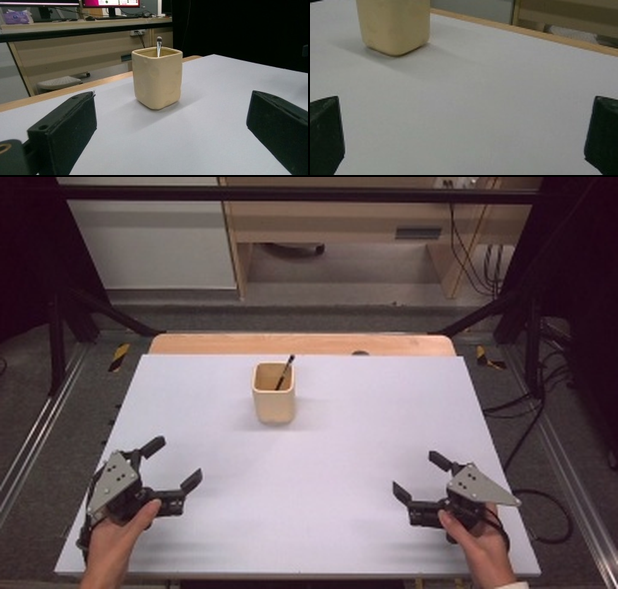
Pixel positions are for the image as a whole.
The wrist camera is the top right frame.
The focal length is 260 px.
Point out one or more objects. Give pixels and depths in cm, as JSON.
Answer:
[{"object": "cup", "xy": [391, 6], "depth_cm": 31.7}]

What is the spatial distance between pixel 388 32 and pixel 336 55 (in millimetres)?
90

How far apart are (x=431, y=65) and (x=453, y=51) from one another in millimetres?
52

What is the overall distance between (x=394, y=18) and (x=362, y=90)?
0.102m

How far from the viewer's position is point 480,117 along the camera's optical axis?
25.5 cm

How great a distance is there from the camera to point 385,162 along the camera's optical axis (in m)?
0.198

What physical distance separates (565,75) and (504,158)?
169 millimetres

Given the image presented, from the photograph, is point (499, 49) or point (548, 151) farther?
point (499, 49)

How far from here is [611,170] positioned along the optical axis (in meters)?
0.087

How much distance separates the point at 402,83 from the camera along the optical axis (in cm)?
30.1

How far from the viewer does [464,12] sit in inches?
67.73

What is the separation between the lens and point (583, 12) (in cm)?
138.3

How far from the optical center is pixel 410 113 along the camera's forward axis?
25.3 centimetres

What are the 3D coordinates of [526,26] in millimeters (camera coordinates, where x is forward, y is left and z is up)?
(1708, -390, 387)

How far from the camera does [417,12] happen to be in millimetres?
349

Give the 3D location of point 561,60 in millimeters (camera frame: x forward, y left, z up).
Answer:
(374, -132, 37)

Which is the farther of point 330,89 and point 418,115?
point 330,89

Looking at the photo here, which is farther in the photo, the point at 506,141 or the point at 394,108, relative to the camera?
the point at 394,108
